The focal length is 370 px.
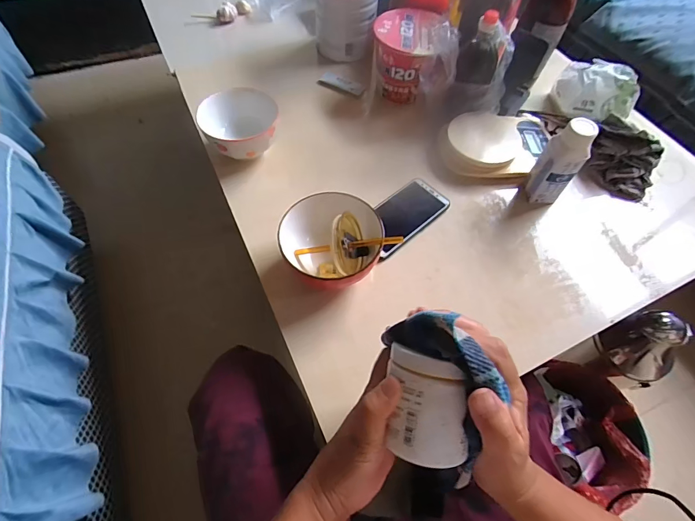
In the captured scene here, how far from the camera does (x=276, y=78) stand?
0.837 metres

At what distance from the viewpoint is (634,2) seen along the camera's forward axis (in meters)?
1.176

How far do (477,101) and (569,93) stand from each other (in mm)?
197

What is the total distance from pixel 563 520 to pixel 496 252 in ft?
1.146

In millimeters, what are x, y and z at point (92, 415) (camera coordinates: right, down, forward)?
(-486, 295, 706)

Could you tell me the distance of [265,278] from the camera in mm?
518

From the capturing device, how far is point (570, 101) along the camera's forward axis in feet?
2.263

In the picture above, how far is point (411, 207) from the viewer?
0.582 meters

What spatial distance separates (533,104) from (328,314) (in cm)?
63.6

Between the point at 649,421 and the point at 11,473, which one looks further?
the point at 649,421

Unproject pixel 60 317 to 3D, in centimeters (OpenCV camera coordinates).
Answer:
(-56.4, 11.2, 72.8)

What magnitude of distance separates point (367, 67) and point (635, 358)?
0.782 m

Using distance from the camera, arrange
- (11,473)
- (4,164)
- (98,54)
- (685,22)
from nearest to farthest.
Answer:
(11,473), (4,164), (685,22), (98,54)

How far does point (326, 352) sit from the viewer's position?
474mm

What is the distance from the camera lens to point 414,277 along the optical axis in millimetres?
535

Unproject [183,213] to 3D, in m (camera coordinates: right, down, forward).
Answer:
(-0.532, -0.153, 1.205)

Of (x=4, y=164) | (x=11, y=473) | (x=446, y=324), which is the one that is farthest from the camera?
(x=4, y=164)

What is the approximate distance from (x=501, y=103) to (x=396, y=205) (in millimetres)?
308

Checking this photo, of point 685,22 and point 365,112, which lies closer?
point 365,112

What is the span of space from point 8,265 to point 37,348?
170 millimetres

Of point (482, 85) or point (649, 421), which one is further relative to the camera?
point (649, 421)

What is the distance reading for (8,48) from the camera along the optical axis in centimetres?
130.1

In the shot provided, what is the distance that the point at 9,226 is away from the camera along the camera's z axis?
0.700 m
